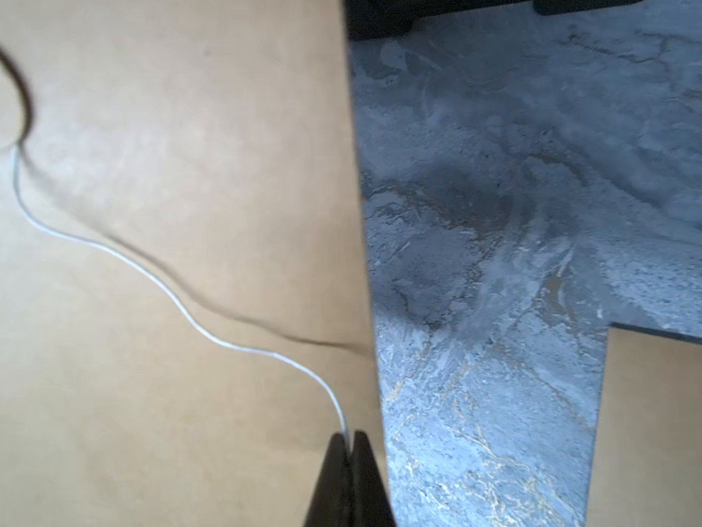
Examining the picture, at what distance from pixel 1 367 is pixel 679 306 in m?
0.313

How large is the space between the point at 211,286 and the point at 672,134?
27.1 cm

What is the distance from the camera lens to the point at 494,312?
0.249 m

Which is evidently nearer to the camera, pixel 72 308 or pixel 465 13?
pixel 72 308

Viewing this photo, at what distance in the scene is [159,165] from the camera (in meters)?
0.086

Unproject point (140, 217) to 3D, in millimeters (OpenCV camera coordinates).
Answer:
(-54, -11, 92)

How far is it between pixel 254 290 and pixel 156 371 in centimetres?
4.5

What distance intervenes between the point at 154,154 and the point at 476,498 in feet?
0.866

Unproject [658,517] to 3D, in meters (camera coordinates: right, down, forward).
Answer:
(0.166, 0.127, 0.199)

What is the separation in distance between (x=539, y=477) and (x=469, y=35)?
29.7cm

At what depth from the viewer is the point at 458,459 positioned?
0.250 meters

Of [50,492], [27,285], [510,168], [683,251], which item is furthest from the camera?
[510,168]

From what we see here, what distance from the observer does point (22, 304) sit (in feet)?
0.351

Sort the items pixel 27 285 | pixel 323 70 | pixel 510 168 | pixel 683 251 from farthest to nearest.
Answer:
pixel 510 168, pixel 683 251, pixel 27 285, pixel 323 70

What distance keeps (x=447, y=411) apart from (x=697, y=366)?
0.463 ft

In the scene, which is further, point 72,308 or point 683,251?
point 683,251

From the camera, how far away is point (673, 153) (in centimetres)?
21.3

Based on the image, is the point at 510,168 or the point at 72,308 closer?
the point at 72,308

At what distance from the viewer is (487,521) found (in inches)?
9.37

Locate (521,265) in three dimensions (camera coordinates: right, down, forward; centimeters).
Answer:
(11.6, 0.1, 24.4)

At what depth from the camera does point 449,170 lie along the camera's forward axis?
0.274 m

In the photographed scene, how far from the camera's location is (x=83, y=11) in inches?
2.87

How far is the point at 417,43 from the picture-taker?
30.0 cm
